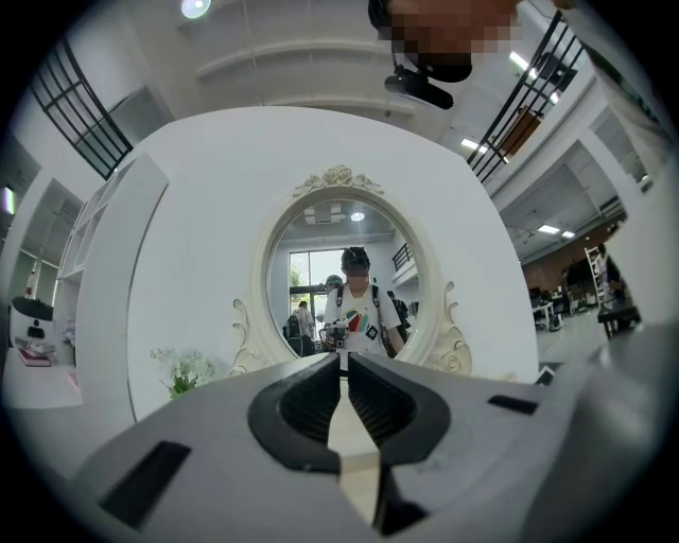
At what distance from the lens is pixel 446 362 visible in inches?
13.85

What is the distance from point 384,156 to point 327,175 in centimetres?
32.9

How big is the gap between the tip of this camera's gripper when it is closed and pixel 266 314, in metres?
0.34

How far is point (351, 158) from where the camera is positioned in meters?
0.58

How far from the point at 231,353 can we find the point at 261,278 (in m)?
0.22

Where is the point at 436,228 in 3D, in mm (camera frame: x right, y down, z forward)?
(327, -155, 497)

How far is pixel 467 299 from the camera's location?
0.42 m

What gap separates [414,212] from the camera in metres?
0.50

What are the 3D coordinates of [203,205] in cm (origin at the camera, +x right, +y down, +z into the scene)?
(-55.5, -27.2, 49.0)

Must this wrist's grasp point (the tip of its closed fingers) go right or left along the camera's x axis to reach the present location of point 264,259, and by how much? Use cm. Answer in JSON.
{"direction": "left", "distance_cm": 22.9}

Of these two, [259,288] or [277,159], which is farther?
[277,159]

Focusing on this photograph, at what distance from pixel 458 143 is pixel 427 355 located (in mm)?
5189

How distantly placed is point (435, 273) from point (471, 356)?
276 mm

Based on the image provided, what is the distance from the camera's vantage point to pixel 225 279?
0.40m

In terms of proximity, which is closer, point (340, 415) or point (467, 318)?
point (340, 415)

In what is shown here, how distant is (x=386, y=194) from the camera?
1.650 feet

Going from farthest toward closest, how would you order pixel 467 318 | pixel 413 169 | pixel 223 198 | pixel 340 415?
pixel 413 169 > pixel 223 198 > pixel 467 318 > pixel 340 415

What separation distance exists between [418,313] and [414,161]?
0.70 meters

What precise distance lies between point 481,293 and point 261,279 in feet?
2.29

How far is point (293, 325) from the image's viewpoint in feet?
1.39

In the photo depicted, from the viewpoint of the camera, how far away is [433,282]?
0.42 m

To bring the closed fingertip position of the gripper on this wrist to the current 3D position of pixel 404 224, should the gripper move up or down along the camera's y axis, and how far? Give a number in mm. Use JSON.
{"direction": "up", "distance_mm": 212}

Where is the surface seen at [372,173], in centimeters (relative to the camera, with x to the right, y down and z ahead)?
(11.8, -38.5, 55.1)

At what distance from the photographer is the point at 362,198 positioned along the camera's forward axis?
1.727ft

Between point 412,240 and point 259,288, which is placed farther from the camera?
point 412,240

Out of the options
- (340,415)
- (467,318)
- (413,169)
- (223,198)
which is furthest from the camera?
(413,169)

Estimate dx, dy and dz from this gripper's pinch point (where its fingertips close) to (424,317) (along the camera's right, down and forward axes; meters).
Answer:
(0.217, 0.068, 0.288)
